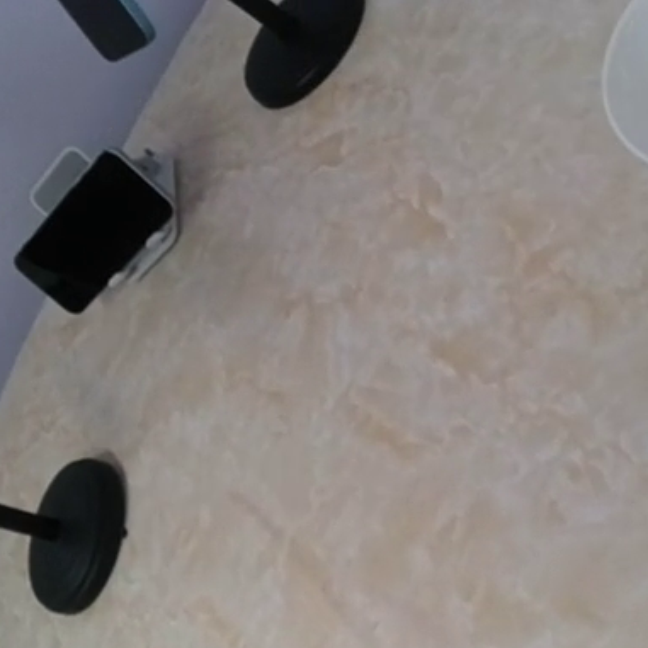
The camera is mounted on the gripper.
The stand seen at (306, 36) sits, compared with the dark phone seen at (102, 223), to the right in the photo.
In image terms, the vertical direction the dark phone must move to reach the stand seen at (306, 36) is up.
